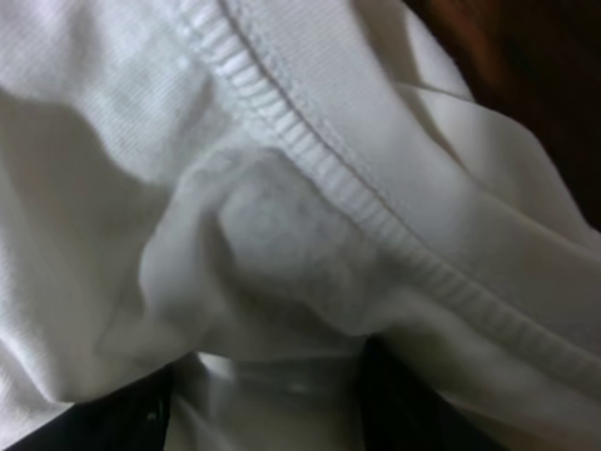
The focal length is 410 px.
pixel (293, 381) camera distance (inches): 3.6
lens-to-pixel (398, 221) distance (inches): 3.3
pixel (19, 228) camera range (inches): 3.3
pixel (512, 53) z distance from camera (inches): 3.8
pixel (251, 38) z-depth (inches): 3.1
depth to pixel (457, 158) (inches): 3.5
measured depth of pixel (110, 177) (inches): 3.4
